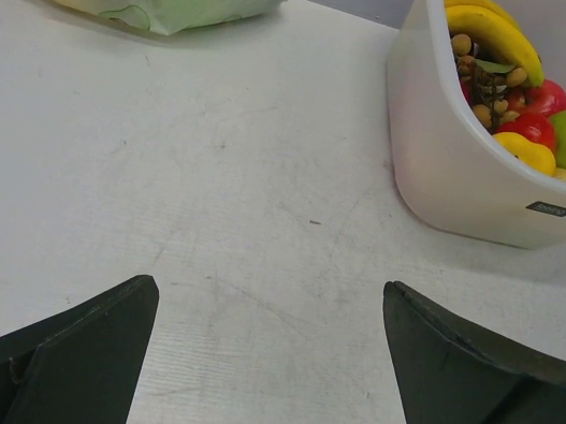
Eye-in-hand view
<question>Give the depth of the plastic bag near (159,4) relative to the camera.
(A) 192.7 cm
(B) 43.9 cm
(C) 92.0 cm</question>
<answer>(B)</answer>
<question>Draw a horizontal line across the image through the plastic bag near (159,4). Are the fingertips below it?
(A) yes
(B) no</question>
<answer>(A)</answer>
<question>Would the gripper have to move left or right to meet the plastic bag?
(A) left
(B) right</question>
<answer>(A)</answer>
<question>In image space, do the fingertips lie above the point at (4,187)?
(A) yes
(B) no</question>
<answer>(B)</answer>
